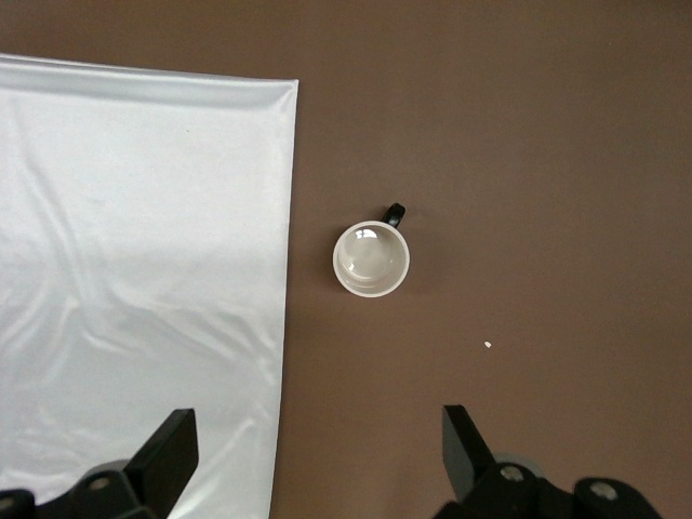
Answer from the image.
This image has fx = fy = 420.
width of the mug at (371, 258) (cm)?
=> 10.9 centimeters
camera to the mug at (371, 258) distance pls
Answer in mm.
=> 603 millimeters
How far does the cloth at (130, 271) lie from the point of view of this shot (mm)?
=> 595 millimeters
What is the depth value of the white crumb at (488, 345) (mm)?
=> 622 millimeters
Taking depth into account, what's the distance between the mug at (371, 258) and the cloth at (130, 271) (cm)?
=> 34.6 centimeters
